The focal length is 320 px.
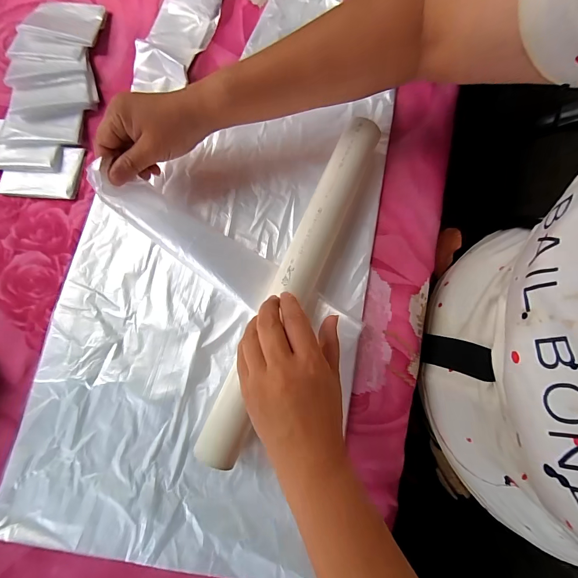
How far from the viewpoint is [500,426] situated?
11.42 inches

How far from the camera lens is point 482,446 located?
11.91 inches

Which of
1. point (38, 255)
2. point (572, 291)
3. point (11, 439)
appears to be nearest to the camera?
point (572, 291)

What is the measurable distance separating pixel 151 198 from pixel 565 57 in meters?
0.332

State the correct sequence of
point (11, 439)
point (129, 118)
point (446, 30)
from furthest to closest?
point (11, 439)
point (129, 118)
point (446, 30)

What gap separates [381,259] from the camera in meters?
0.345

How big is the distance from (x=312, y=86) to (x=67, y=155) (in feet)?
0.910

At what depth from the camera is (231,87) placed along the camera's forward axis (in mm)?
272

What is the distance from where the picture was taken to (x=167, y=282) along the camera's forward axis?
0.337m

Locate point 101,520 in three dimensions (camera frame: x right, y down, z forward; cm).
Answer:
(-16.9, 20.9, 29.1)

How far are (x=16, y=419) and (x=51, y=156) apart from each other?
272 mm

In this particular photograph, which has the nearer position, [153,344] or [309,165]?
[153,344]

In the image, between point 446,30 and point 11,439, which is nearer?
point 446,30

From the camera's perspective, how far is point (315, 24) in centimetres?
26.6

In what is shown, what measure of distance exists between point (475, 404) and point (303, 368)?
0.640 ft

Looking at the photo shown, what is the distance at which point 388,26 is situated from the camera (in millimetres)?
251

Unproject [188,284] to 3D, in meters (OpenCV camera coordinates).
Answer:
(-0.104, -0.005, 0.334)

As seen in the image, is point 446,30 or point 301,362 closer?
point 301,362

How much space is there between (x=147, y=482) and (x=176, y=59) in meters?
0.440

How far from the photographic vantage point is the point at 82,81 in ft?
1.197

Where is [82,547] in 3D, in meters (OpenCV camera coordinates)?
(-0.184, 0.230, 0.287)

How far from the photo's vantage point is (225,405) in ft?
0.945

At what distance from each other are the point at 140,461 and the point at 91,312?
0.152 metres
